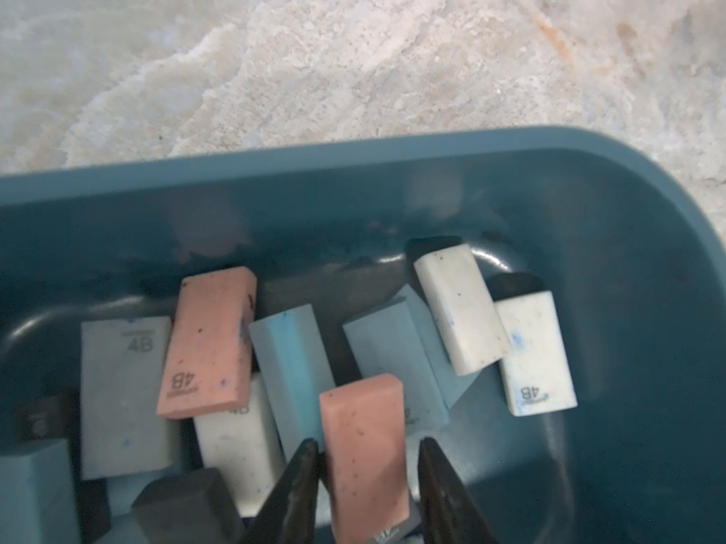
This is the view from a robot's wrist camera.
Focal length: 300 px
So how far away from us is the spot at pixel (226,414) in this picture in metres? -> 0.10 metres.
Which one is farther, camera-wise: the spot at pixel (217,165) or the spot at pixel (490,487)? -> The spot at pixel (490,487).
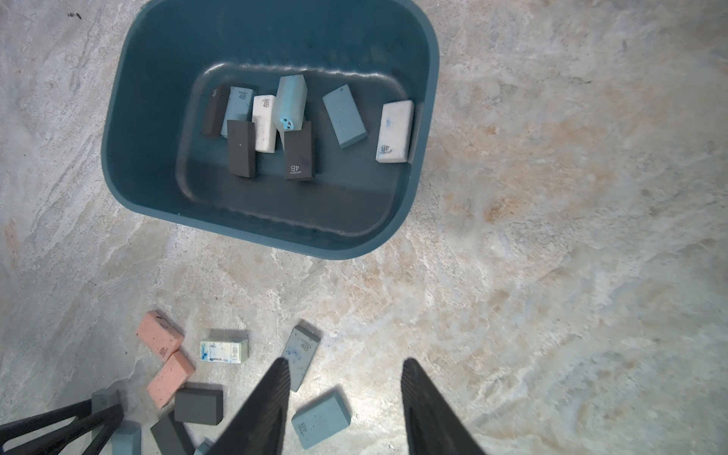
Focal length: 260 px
So how far away from us is the spot at pixel (531,73) in this picture in metres? -> 0.20 metres.
Which one is farther, camera-wise: the spot at pixel (196,283) or the spot at pixel (294,99)? -> The spot at pixel (196,283).
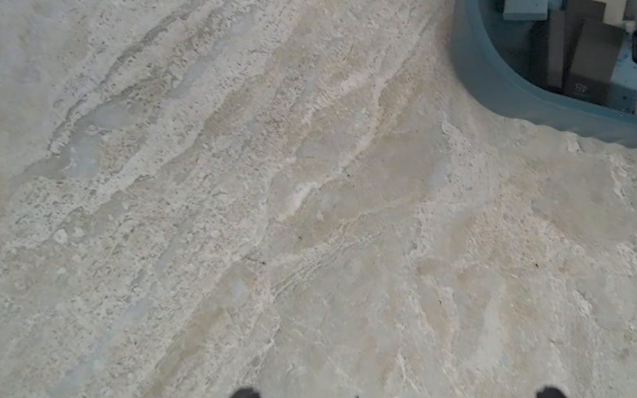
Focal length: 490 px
So how far away from us is the spot at pixel (0,130) in this picture in metres? -> 0.27 metres.
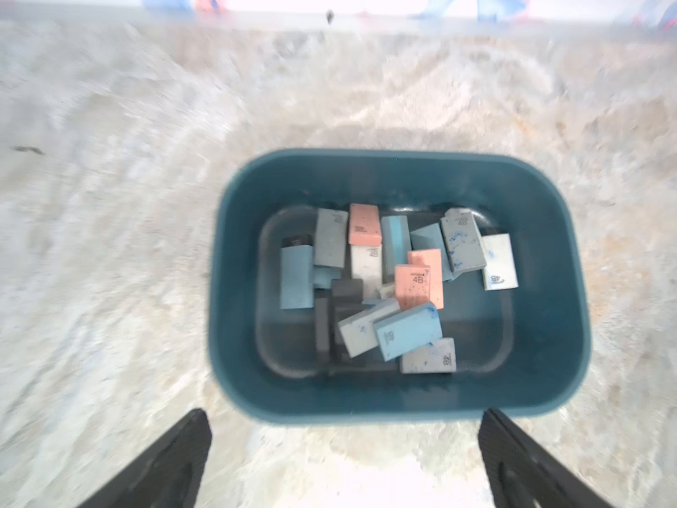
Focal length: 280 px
So how far away from us is the spot at pixel (377,193) in this picture in metres? -> 0.24 metres.
